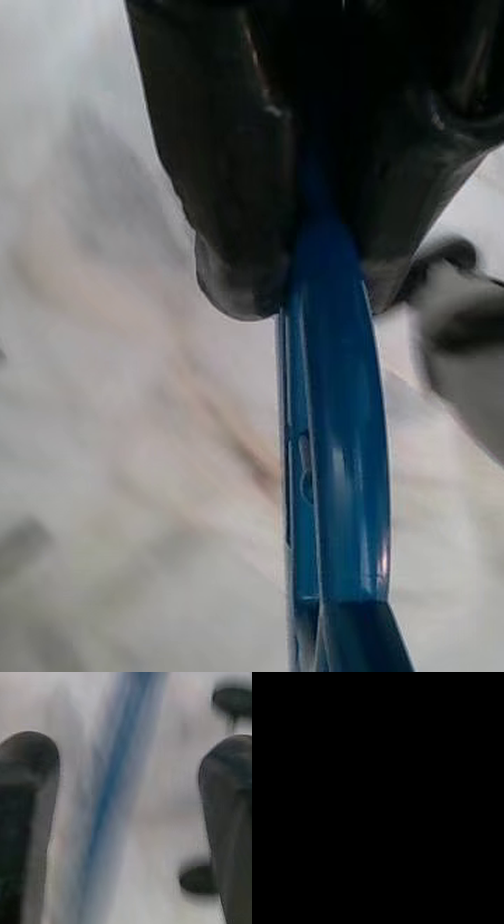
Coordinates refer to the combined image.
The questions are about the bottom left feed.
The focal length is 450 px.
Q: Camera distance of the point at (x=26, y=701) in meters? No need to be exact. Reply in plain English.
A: 0.82 m from the camera.
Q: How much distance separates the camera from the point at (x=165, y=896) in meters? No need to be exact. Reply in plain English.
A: I'd say 0.80 m.
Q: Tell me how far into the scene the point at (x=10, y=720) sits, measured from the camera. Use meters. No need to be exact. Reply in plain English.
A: Its depth is about 0.82 m.
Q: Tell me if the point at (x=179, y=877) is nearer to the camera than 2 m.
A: Yes.
